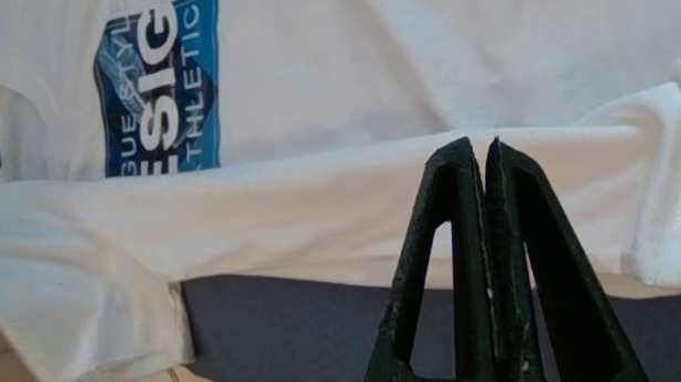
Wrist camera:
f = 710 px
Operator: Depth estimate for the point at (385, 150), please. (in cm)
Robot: 35.6 centimetres
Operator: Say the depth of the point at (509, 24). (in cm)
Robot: 32.3 centimetres
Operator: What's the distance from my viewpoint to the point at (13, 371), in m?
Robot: 1.560 metres
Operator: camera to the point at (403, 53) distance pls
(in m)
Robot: 0.363 metres
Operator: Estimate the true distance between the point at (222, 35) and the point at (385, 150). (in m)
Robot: 0.170 metres
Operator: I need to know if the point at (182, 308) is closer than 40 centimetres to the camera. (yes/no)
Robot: No
